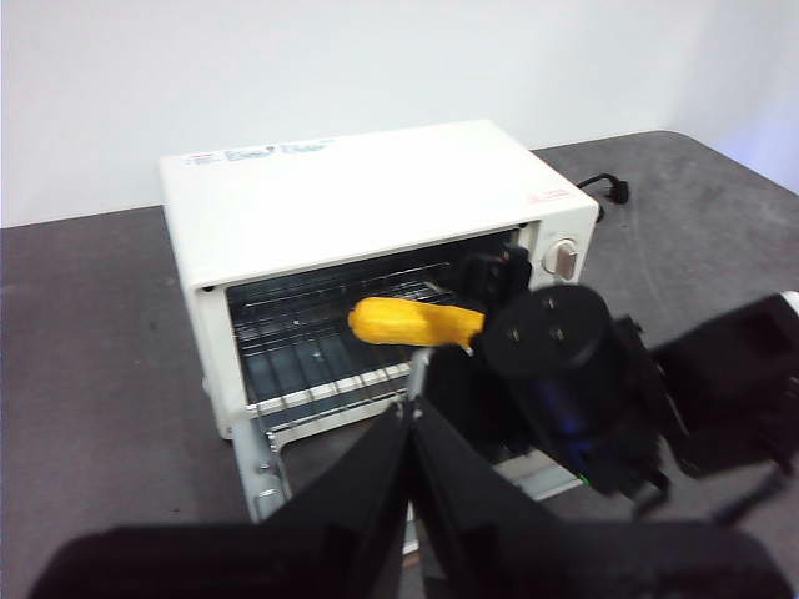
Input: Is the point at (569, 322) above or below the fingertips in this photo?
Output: In the photo, the point at (569, 322) is above the fingertips.
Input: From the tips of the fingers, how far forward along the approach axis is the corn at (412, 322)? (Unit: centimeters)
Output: Something like 33.3 centimeters.
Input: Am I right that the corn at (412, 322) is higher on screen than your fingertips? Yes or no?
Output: Yes.
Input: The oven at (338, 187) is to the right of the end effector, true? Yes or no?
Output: No.
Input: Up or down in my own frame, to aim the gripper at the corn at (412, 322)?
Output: Shift down.
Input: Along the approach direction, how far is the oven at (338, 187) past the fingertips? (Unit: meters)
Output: Roughly 0.397 meters.
